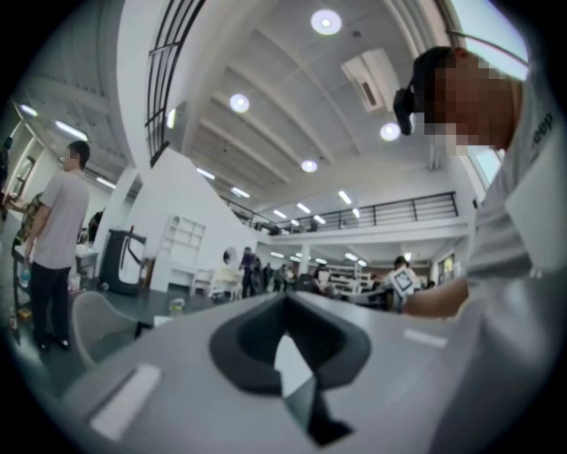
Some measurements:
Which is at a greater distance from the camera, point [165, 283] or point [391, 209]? Point [391, 209].
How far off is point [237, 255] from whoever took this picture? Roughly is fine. 4.2 metres.
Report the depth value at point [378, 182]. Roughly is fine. 4.1 metres.
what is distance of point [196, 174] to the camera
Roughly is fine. 3.4 metres.
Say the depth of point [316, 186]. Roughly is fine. 6.1 metres.
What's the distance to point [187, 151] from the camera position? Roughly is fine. 5.1 metres.
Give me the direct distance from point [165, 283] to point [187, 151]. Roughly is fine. 6.1 metres.
